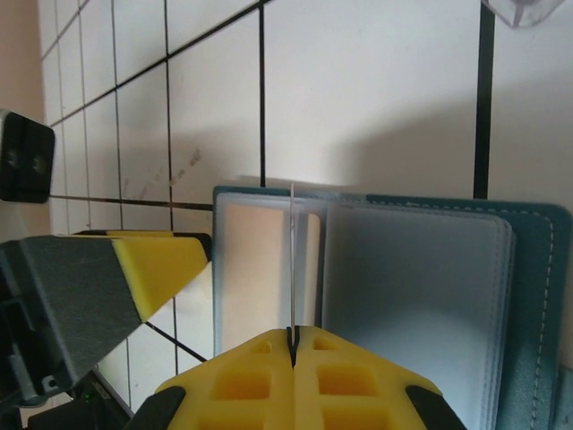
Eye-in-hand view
The z-distance from the camera to the spot at pixel 169,49 is 24cm.
With the spot at pixel 183,39 set to zero depth, the spot at pixel 114,352 sits at 14cm.
The straight-line distance between the spot at pixel 465,365 and the spot at pixel 281,306 is 8cm.
The spot at pixel 229,64 sits 19cm from the camera.
The distance from the camera to the spot at pixel 281,306 is 16cm.
In camera coordinates, the spot at pixel 255,369 has a depth of 7cm.
The distance from the camera to the spot at pixel 465,365 is 11cm.
